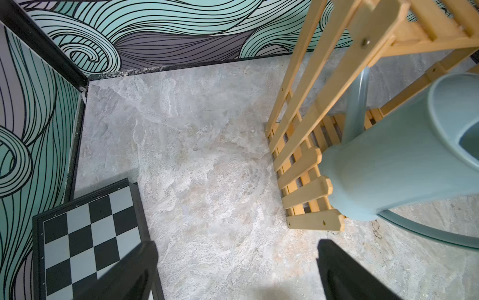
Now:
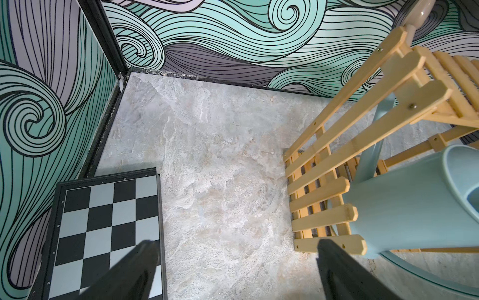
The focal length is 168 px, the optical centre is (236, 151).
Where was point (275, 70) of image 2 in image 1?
[242, 36]
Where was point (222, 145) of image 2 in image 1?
[197, 135]
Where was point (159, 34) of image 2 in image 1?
[102, 31]
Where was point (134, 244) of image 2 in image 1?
[118, 259]
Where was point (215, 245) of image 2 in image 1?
[204, 240]
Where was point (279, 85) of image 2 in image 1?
[252, 51]
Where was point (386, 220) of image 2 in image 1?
[375, 181]
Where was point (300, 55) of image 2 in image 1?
[265, 10]
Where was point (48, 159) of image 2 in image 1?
[20, 194]
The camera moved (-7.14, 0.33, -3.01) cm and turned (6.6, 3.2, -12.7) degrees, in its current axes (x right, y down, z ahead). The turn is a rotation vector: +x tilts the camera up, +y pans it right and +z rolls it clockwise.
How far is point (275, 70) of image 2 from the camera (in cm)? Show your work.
Same point in image 1: (242, 36)
Lens distortion: small, but non-square pixels can throw off triangulation
Estimated depth: about 50.9 cm
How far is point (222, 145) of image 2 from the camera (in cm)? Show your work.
Same point in image 1: (197, 135)
Lens distortion: small
With the camera's turn undone = (197, 135) rotated by (-6.6, -3.2, 12.7) degrees = (190, 145)
Parallax in x = 190 - 222 = -32 px
Pixels from centre = 190 - 236 = -46 px
Depth = (focal length * move right - pixels from centre * move ahead) / parallax = (168 * (-7.14) - (-46) * (-3.01)) / (-32) = (-1199.52 - 138.46) / (-32) = -1337.98 / (-32) = 41.8 cm
